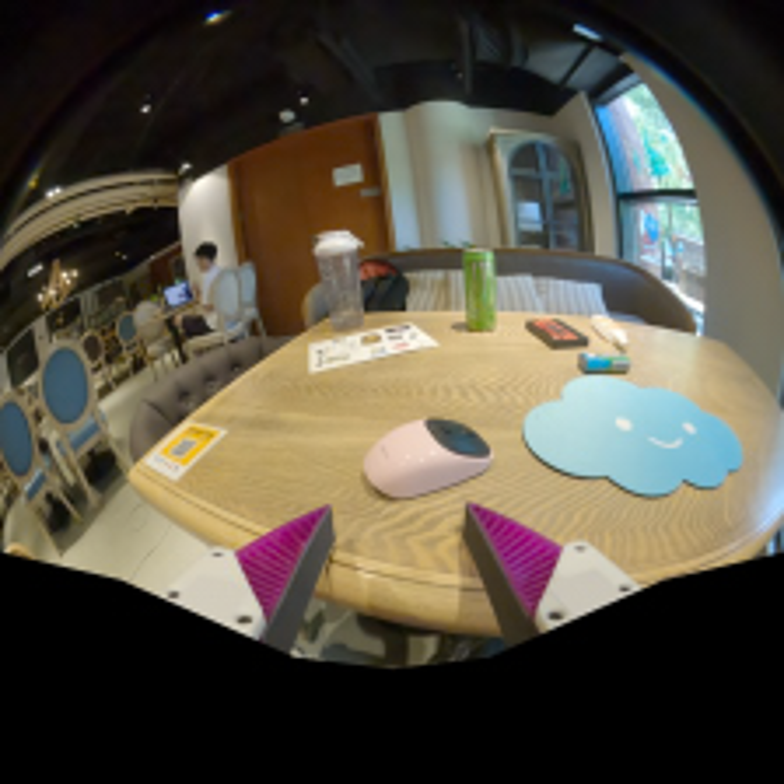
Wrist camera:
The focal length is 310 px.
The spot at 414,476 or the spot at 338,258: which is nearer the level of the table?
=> The spot at 414,476
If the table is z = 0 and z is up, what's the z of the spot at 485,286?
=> Approx. 8.5 cm
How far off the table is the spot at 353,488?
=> Approx. 0.0 cm
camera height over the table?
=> Approx. 18.2 cm
